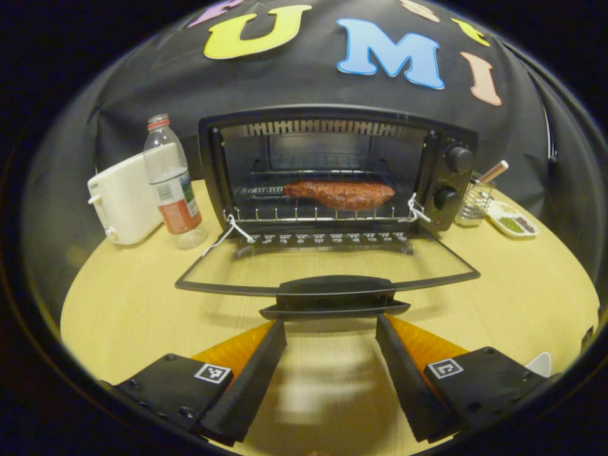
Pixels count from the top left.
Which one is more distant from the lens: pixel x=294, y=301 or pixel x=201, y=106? Pixel x=201, y=106.
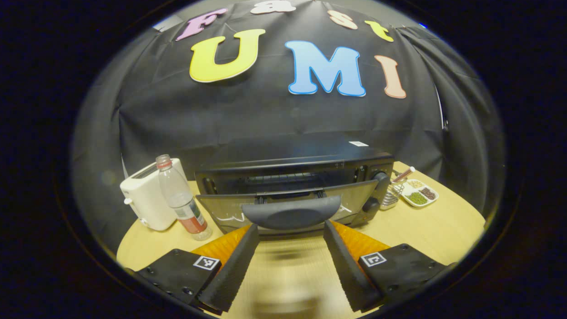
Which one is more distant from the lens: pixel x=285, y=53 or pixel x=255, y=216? Pixel x=285, y=53.
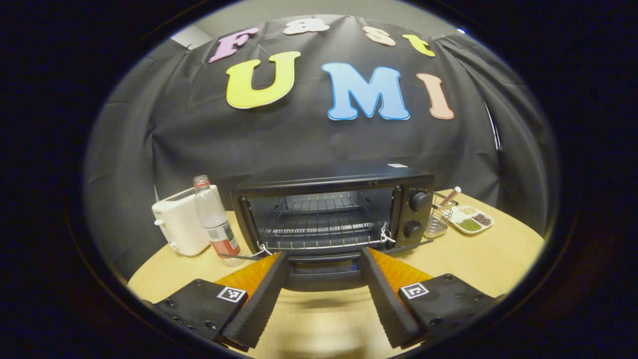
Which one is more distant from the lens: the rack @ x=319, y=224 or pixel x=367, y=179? The rack @ x=319, y=224.
